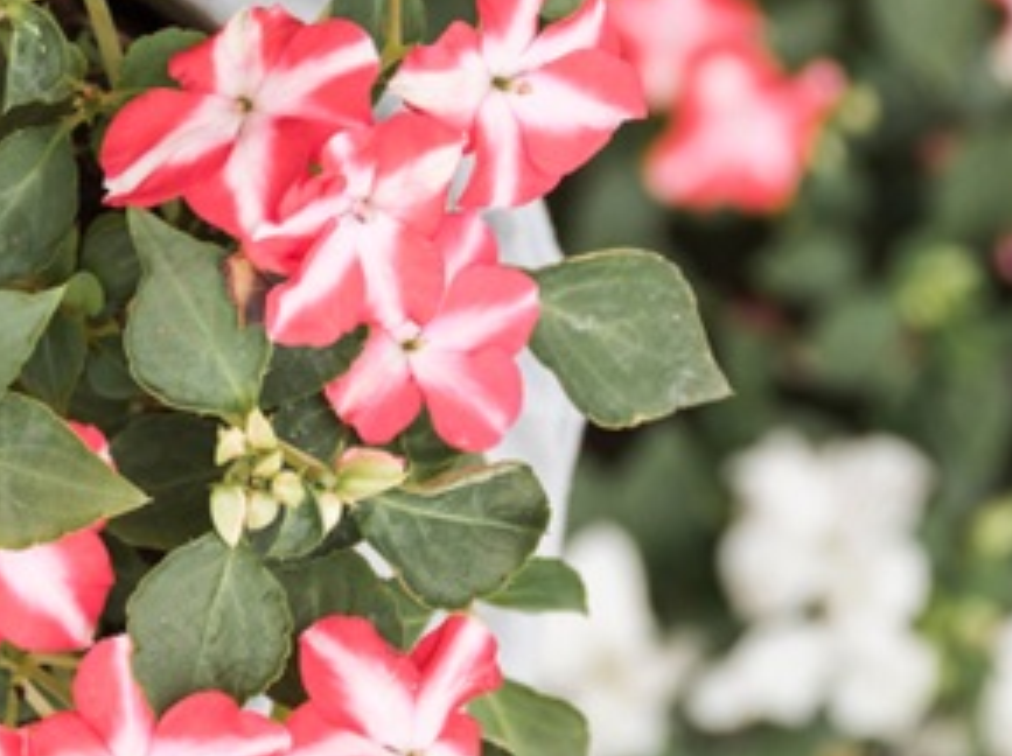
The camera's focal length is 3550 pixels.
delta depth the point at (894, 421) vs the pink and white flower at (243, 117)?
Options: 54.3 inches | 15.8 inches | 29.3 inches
15.8 inches
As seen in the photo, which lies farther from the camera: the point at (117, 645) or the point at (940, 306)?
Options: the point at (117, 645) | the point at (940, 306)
the point at (940, 306)
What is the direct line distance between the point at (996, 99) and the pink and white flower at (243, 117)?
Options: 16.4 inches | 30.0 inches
16.4 inches
